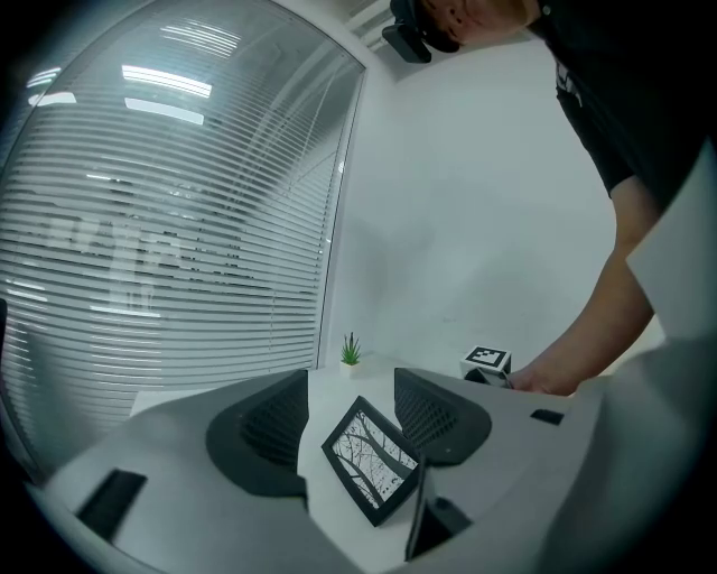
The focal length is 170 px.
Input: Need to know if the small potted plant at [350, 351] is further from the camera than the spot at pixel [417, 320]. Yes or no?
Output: no
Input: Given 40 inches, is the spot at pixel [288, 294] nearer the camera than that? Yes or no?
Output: yes
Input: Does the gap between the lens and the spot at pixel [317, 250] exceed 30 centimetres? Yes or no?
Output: yes
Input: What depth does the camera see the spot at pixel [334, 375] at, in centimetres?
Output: around 50.2 centimetres
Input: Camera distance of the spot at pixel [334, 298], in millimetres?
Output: around 572 millimetres
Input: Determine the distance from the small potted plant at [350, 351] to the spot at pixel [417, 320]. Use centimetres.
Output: around 29.2 centimetres
